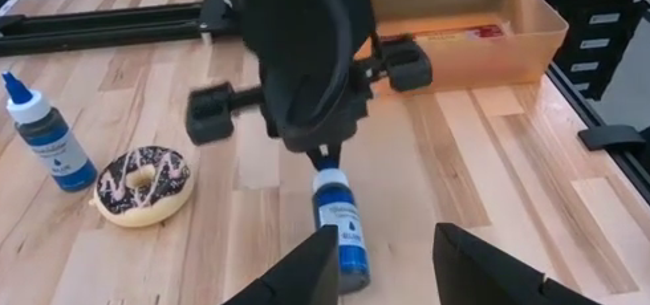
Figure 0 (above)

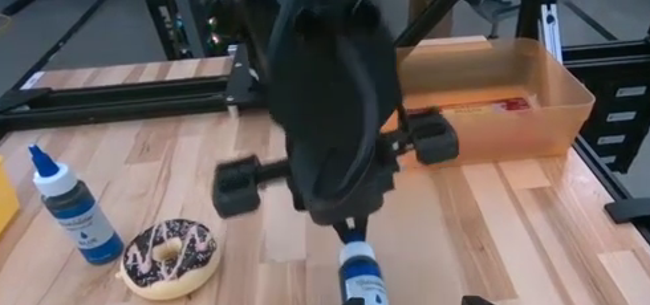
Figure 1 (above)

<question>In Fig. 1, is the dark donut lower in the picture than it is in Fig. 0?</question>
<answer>yes</answer>
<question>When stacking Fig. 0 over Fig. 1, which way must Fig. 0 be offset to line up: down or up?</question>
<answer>down</answer>
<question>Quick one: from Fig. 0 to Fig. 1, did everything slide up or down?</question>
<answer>down</answer>
